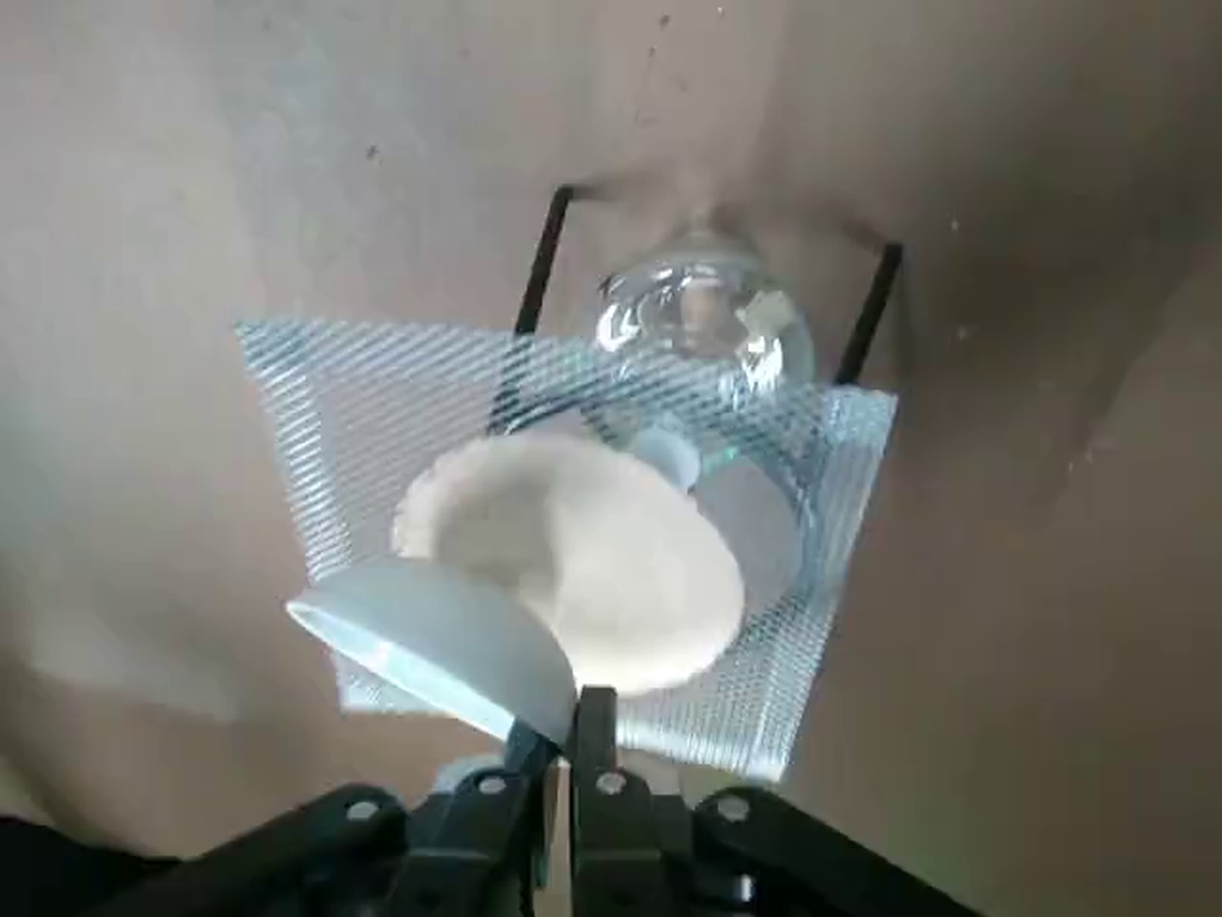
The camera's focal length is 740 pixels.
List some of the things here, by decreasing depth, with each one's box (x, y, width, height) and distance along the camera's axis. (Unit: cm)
clear glass jar: [594, 231, 221, 163]; 21.8 cm
white paper plate: [393, 432, 352, 263]; 16.7 cm
clear bubble wrap: [237, 319, 658, 462]; 15.5 cm

